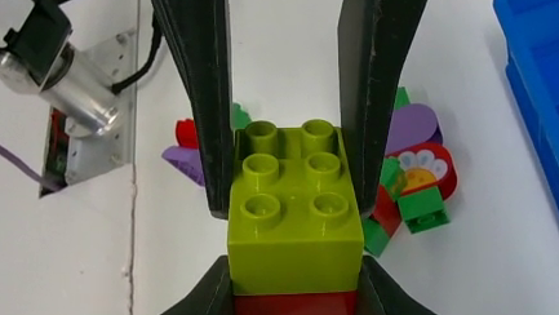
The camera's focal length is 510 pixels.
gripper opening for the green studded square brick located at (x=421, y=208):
0.03 m
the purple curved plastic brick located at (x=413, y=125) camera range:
0.40 m
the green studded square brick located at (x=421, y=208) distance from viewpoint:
0.37 m
